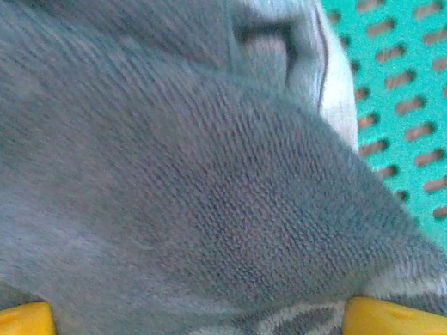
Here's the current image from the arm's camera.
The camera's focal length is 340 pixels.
In the wrist view, the vertical jog that puts the tool tip in line with the teal basket at pixel (410, 86) is 56mm up.
For the tool tip to get to the slate-blue towel at pixel (178, 180), move it 5mm to the left, 42mm up and 2mm back.
The left-right offset of the teal basket at pixel (410, 86) with respect to the end effector is 70mm to the right.
